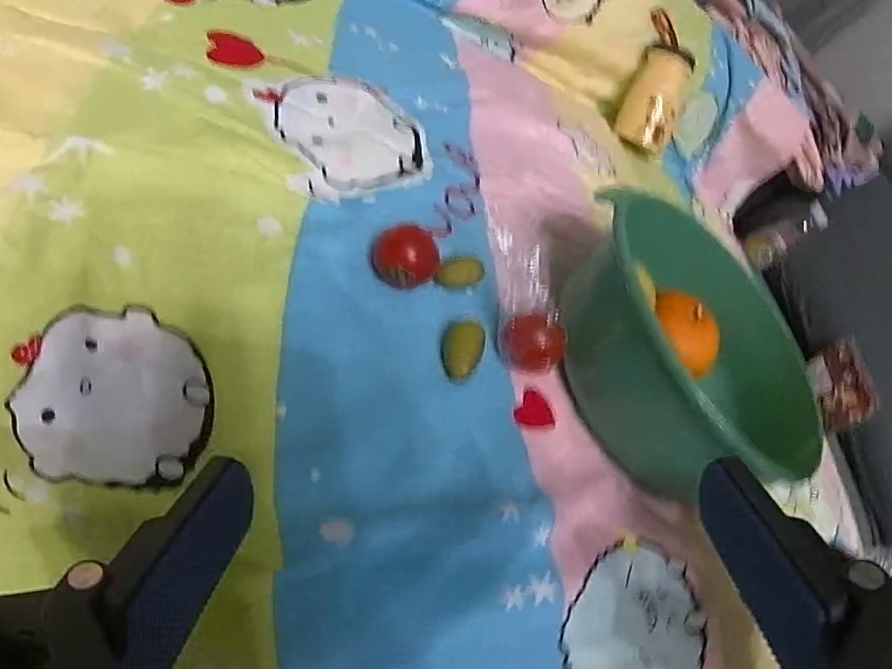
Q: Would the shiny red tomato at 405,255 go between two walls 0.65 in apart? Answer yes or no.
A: No.
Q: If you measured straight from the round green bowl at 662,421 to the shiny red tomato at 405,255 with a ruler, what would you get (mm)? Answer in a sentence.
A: As the crow flies, the round green bowl at 662,421 to the shiny red tomato at 405,255 is 139 mm.
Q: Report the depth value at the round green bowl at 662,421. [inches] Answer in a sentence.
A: The round green bowl at 662,421 appears at a camera distance of 9.1 in.
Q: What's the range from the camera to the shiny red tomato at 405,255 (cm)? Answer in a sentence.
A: The camera is separated from the shiny red tomato at 405,255 by 24.0 cm.
